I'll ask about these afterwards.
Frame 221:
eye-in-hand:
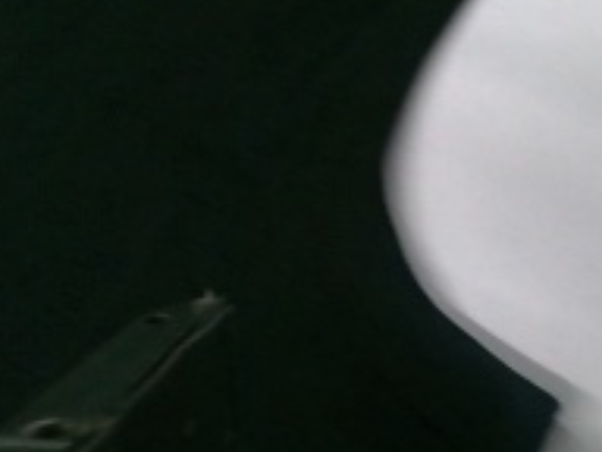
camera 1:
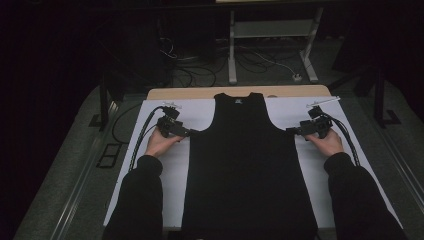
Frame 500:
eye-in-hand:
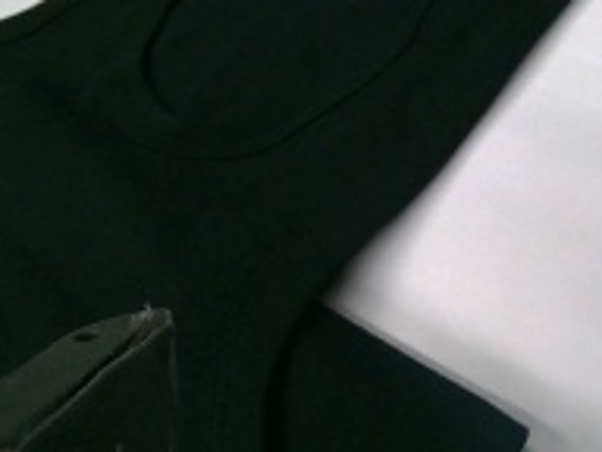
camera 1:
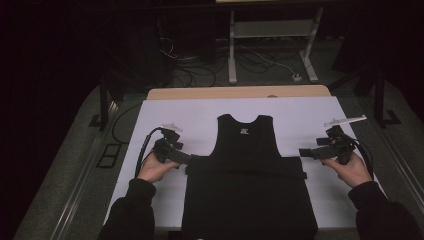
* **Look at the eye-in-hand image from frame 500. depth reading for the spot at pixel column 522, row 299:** 16.4 centimeters.
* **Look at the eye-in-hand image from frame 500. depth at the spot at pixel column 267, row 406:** 17.8 centimeters.
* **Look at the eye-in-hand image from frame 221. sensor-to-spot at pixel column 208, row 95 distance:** 18.7 centimeters.
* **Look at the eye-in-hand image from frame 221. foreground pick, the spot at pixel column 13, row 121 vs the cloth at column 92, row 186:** The cloth at column 92, row 186.
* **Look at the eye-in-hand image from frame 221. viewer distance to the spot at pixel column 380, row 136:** 15.4 centimeters.
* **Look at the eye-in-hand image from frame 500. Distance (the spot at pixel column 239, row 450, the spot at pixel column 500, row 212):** 9.2 centimeters.
